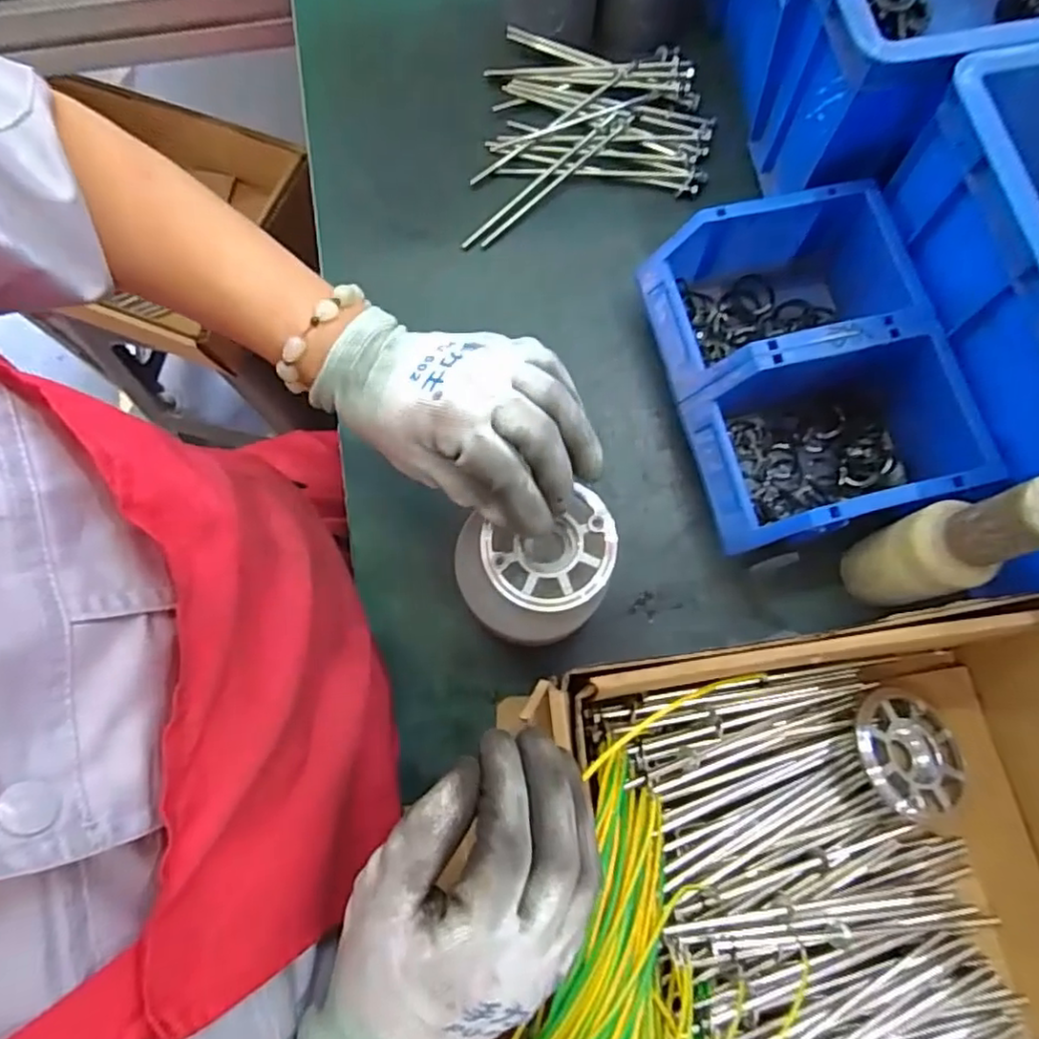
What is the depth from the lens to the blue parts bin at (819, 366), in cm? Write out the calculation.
Edge pixels: (696, 463), (968, 388)
Actual span parallel to the image plane ~ 17.9 cm
Span in the image = sqrt((968 - 696)**2 + (463 - 388)**2) = 282 px
Focal length ~ 650 px
Depth = focal length * actual span / span in the image = 650 * 17.9 / 282 = 41.3 cm
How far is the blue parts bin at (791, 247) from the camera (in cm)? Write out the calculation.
Edge pixels: (650, 325), (900, 239)
Actual span parallel to the image plane ~ 17.8 cm
Span in the image = sqrt((900 - 650)**2 + (325 - 239)**2) = 264 px
Depth = focal length * actual span / span in the image = 650 * 17.8 / 264 = 43.8 cm
